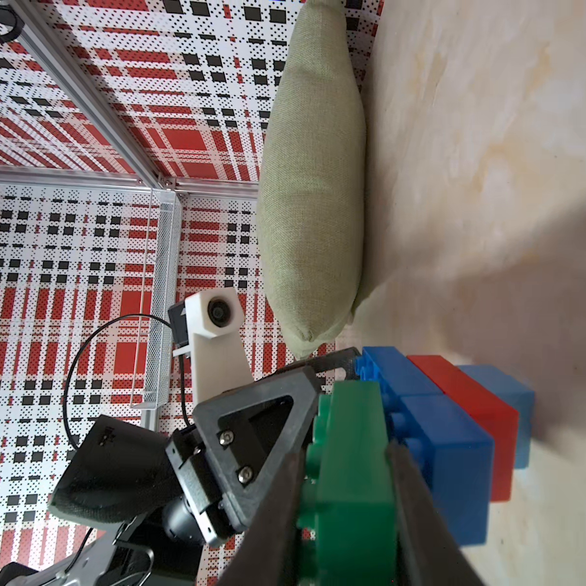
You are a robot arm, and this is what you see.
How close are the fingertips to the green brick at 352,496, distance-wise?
Estimated at 2.8 cm.

